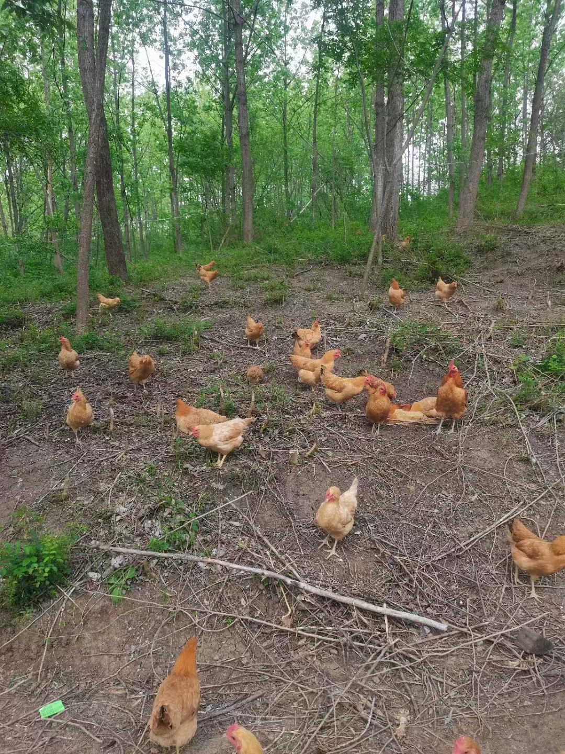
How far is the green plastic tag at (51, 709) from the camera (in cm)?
271.9
